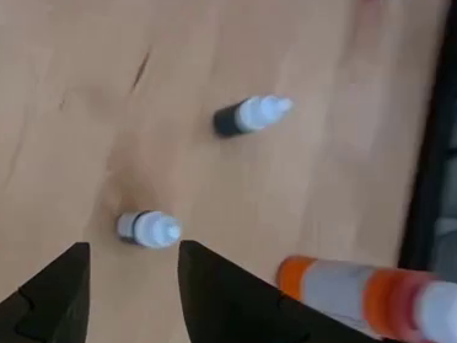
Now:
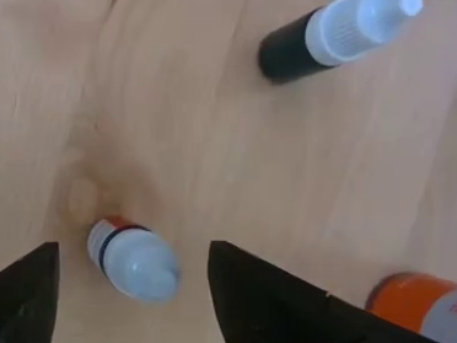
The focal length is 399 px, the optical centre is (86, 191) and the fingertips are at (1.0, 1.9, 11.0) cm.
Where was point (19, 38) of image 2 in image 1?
[81, 105]
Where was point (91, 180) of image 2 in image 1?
[119, 187]
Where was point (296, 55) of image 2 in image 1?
[232, 125]
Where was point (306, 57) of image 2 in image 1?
[237, 126]
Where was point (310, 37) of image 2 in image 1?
[237, 117]
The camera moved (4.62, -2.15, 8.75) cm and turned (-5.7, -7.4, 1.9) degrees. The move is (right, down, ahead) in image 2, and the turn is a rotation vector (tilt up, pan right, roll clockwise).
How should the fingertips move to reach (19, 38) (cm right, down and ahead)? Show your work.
Match in image 1: (81, 105)
Lens distortion: small
With the camera's turn undone = (81, 105) rotated by (5.7, 7.4, -1.9) degrees = (130, 61)
Disparity in x = 130 − 19 = 111 px
Pixels from centre = 130 − 86 = 44 px
Depth = (focal length × move right − pixels from centre × move ahead) ÷ disparity = (399 × 4.62 − 44 × 8.75) ÷ 111 = (1843.38 − 385) ÷ 111 = 1458.38 ÷ 111 = 13.1 cm
Right of the camera = (x − centre x) × depth ÷ focal length = (19 − 86) × 13.1 ÷ 399 = -2.2 cm
Down from the camera = (y − centre y) × depth ÷ focal length = (38 − 191) × 13.1 ÷ 399 = -5.0 cm
Offset = (right, down, depth) − fingertips = (-2.2, -5.0, 13.1) − (1.0, 1.9, 11.0) = (-3.2, -6.9, 2.1) cm
Is that point where the fingertips would close? no
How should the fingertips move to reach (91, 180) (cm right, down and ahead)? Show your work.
Match in image 1: (119, 187)
Lens distortion: small
With the camera's turn undone = (119, 187) rotated by (5.7, 7.4, -1.9) degrees = (171, 145)
Disparity in x = 171 − 91 = 80 px
Pixels from centre = 171 − 86 = 85 px
Depth = (focal length × move right − pixels from centre × move ahead) ÷ disparity = (399 × 4.62 − 85 × 8.75) ÷ 80 = (1843.38 − 743.75) ÷ 80 = 1099.63 ÷ 80 = 13.7 cm
Right of the camera = (x − centre x) × depth ÷ focal length = (91 − 86) × 13.7 ÷ 399 = 0.2 cm
Down from the camera = (y − centre y) × depth ÷ focal length = (180 − 191) × 13.7 ÷ 399 = -0.4 cm
Offset = (right, down, depth) − fingertips = (0.2, -0.4, 13.7) − (1.0, 1.9, 11.0) = (-0.8, -2.3, 2.7) cm
Is that point where the fingertips would close? no
